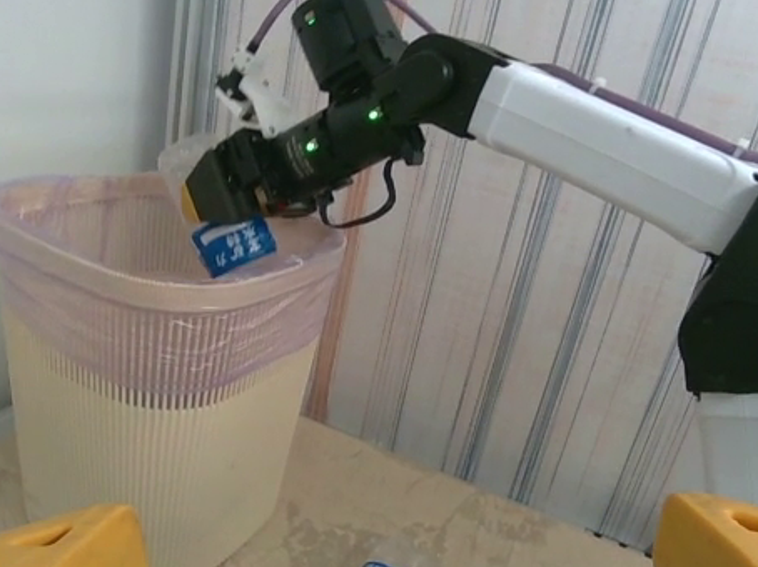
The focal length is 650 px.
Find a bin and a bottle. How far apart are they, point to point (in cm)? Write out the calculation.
Bin: pixel (129, 427), depth ≈ 47.6 cm
Bottle: pixel (234, 244), depth ≈ 52.3 cm
Gap in the image plane ≈ 15.3 cm
Depth gap = 52.3 - 47.6 = 4.7 cm
Straight-line distance = √(gap in the image plane² + depth gap²) = √(15.3² + 4.7²) = 16.0 cm
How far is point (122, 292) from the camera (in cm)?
42.6
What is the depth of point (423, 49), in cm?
43.5
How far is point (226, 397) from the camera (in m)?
0.49
